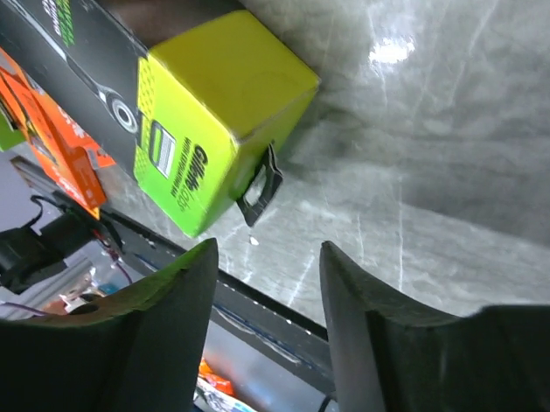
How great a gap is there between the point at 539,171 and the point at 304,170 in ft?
0.334

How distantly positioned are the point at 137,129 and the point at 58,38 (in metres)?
0.052

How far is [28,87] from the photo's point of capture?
12.24 inches

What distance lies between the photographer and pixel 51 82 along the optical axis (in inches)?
7.36

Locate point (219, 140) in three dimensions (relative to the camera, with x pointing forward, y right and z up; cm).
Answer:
(12.1, -1.9, 2.3)

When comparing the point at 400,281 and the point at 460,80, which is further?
the point at 400,281

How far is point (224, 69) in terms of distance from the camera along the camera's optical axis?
124mm

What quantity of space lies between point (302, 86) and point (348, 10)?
0.031 meters

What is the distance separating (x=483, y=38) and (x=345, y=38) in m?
0.046

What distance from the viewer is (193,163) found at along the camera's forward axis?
0.143m

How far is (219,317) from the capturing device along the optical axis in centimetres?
43.6

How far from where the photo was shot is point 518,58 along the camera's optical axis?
0.098 metres

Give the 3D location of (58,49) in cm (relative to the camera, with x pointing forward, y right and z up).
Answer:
(15.8, -10.0, 7.2)

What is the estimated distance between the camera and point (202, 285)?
0.119 meters

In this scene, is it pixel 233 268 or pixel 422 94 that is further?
pixel 233 268

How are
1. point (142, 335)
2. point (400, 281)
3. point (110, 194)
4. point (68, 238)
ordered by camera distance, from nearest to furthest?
point (142, 335), point (400, 281), point (110, 194), point (68, 238)

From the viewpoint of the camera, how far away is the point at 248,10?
145mm

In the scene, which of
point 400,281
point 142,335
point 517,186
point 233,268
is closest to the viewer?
point 142,335

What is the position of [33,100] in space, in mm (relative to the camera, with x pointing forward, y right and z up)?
(320, -226, 99)

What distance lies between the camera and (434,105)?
0.121 metres

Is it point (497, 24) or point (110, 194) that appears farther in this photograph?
point (110, 194)

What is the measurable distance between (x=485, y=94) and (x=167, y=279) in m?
0.114

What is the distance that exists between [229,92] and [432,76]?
7.0 centimetres
